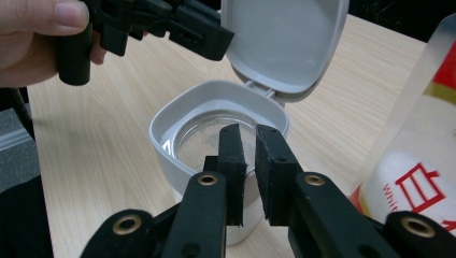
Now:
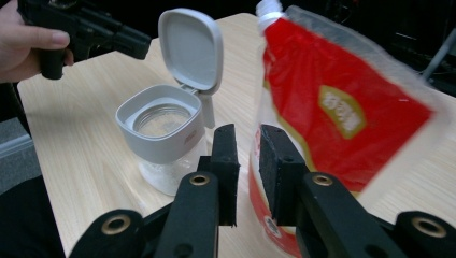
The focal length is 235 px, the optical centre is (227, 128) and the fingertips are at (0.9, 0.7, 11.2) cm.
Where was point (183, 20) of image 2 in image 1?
out of view
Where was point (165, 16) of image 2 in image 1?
out of view
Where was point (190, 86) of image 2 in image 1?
[264, 85]
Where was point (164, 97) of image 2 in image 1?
[218, 99]
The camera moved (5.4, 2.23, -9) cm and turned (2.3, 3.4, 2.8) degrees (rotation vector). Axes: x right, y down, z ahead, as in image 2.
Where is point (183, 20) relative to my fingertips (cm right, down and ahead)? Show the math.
Same point in image 1: out of view, so can't triangulate
Estimated depth ≈ 21.7 cm
Right of the camera = (x − centre x) × depth / focal length = (183 − 227) × 21.7 / 235 = -4.1 cm
Down from the camera = (y − centre y) × depth / focal length = (20 − 128) × 21.7 / 235 = -10.0 cm
Offset = (right, down, depth) − fingertips = (-4.1, -10.0, 21.7) − (0.9, 0.7, 11.2) = (-5.0, -10.7, 10.5) cm
Would closing now pinch that exact spot? no
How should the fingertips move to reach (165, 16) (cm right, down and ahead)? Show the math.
Same point in image 1: out of view, so can't triangulate
Estimated depth ≈ 22.1 cm
Right of the camera = (x − centre x) × depth / focal length = (165 − 227) × 22.1 / 235 = -5.8 cm
Down from the camera = (y − centre y) × depth / focal length = (16 − 128) × 22.1 / 235 = -10.5 cm
Offset = (right, down, depth) − fingertips = (-5.8, -10.5, 22.1) − (0.9, 0.7, 11.2) = (-6.7, -11.2, 10.9) cm
Would closing now pinch that exact spot? no
